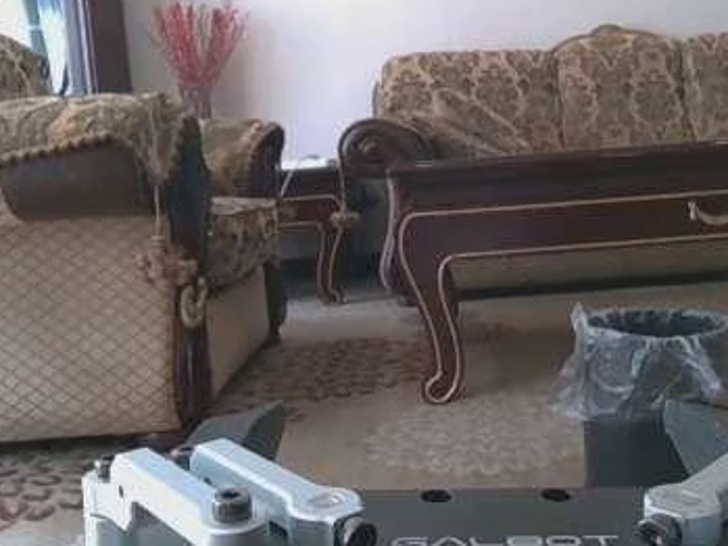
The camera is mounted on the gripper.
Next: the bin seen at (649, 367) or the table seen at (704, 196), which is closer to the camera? the bin
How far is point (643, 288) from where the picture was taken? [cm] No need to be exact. 282 cm
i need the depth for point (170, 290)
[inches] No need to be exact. 62 in
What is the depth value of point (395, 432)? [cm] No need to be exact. 159 cm
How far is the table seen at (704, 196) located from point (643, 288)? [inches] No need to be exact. 49 in
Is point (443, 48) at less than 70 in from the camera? no
